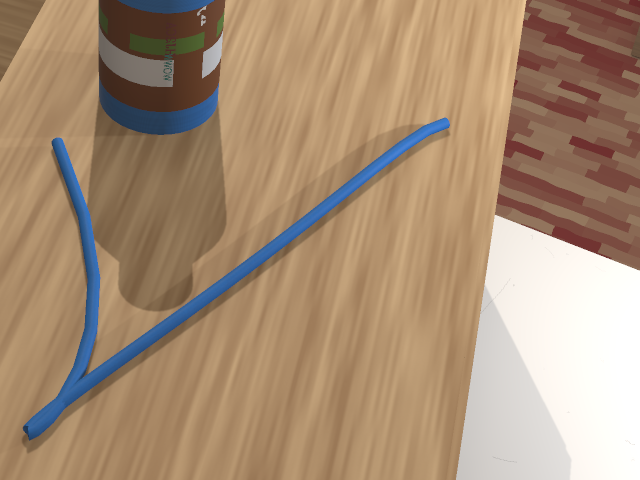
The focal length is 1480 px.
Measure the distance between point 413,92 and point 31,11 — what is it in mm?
298

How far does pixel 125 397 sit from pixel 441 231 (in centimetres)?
18.2

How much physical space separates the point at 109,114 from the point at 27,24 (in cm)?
24.5

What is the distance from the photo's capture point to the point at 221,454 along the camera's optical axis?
1.993 ft

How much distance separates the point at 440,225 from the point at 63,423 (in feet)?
0.700

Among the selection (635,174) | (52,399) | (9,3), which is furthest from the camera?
(635,174)

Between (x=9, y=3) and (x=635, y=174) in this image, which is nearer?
(x=9, y=3)

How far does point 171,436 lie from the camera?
61.1cm

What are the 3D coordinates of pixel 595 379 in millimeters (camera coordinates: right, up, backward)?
(176, -89, -946)

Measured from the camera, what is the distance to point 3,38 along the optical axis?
98.0cm

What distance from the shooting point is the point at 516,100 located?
216.1cm

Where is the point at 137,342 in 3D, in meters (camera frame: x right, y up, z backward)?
(-0.079, -0.044, -0.638)

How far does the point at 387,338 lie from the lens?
663 millimetres

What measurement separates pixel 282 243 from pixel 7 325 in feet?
0.435

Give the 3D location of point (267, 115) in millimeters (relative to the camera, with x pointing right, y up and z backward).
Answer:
(-27, 64, -764)

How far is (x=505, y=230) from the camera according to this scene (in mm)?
1036

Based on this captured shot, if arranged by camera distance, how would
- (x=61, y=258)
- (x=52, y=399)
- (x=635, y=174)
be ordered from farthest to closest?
(x=635, y=174) → (x=61, y=258) → (x=52, y=399)

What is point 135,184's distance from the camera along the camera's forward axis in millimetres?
716

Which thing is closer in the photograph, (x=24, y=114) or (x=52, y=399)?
(x=52, y=399)

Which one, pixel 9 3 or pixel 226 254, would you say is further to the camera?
pixel 9 3

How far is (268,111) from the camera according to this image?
0.766m

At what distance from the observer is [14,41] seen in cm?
97.9

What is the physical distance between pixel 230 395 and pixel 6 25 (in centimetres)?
43.3
